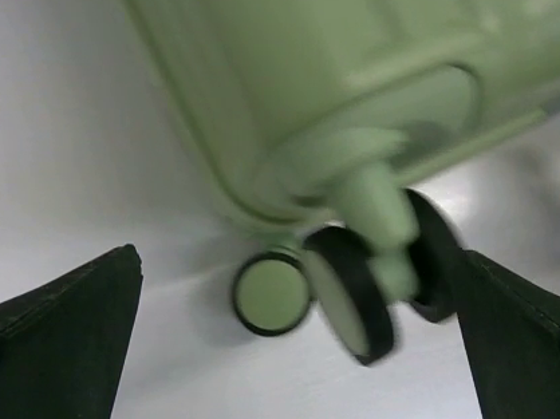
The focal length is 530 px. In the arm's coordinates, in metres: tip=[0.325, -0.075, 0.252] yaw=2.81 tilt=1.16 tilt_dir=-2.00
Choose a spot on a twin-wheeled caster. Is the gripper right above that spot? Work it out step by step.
Twin-wheeled caster: at (271, 293)
Spot straight below the gripper: (241, 308)
Error right in the picture ≈ 0.019 m
Error up in the picture ≈ 0.010 m
Picture right, in the arm's axes = (cos(yaw), sin(yaw)) = (cos(2.81), sin(2.81)) = (-0.946, 0.326)
Picture up, in the arm's axes = (-sin(yaw), cos(yaw)) = (-0.326, -0.946)
Move = error right × picture right + error up × picture up = 0.019 × (-0.946, 0.326) + 0.010 × (-0.326, -0.946) = (-0.021, -0.003) m
Target = tip + move = (0.325, -0.075) + (-0.021, -0.003) = (0.304, -0.078) m
Distance to move = √((-0.021)² + (-0.003)²) = 0.021 m
Lined up (within 0.02 m)? 0.021 ≥ 0.02, so no
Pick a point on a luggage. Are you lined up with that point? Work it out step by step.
Luggage: at (351, 32)
Spot straight below the gripper: (241, 308)
Error right in the picture ≈ 0.015 m
Error up in the picture ≈ 0.072 m
Picture right, in the arm's axes = (cos(yaw), sin(yaw)) = (cos(2.81), sin(2.81)) = (-0.946, 0.326)
Picture up, in the arm's axes = (-sin(yaw), cos(yaw)) = (-0.326, -0.946)
Move = error right × picture right + error up × picture up = 0.015 × (-0.946, 0.326) + 0.072 × (-0.326, -0.946) = (-0.038, -0.063) m
Target = tip + move = (0.325, -0.075) + (-0.038, -0.063) = (0.287, -0.138) m
Distance to move = √((-0.038)² + (-0.063)²) = 0.074 m
Lined up (within 0.02 m)? 0.074 ≥ 0.02, so no
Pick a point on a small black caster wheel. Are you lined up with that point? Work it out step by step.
Small black caster wheel: at (351, 300)
Spot straight below the gripper: (241, 308)
Error right in the picture ≈ 0.024 m
Error up in the picture ≈ -0.009 m
Picture right, in the arm's axes = (cos(yaw), sin(yaw)) = (cos(2.81), sin(2.81)) = (-0.946, 0.326)
Picture up, in the arm's axes = (-sin(yaw), cos(yaw)) = (-0.326, -0.946)
Move = error right × picture right + error up × picture up = 0.024 × (-0.946, 0.326) + (-0.009) × (-0.326, -0.946) = (-0.020, 0.016) m
Target = tip + move = (0.325, -0.075) + (-0.020, 0.016) = (0.305, -0.059) m
Distance to move = √((-0.020)² + 0.016²) = 0.026 m
Lined up (within 0.02 m)? 0.026 ≥ 0.02, so no
